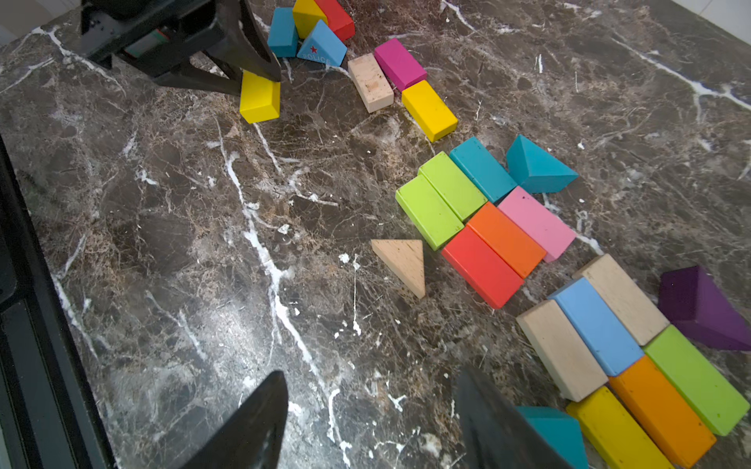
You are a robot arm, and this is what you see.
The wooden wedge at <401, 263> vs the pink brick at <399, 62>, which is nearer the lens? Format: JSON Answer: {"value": "wooden wedge"}
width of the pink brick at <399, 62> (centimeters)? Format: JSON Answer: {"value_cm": 3.3}
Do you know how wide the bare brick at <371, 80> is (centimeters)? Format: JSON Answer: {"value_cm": 3.3}
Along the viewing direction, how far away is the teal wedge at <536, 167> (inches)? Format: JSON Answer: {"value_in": 8.7}
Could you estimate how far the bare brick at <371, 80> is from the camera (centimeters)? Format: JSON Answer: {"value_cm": 27.7}
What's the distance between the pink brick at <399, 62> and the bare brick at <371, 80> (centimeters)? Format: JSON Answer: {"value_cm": 3.8}
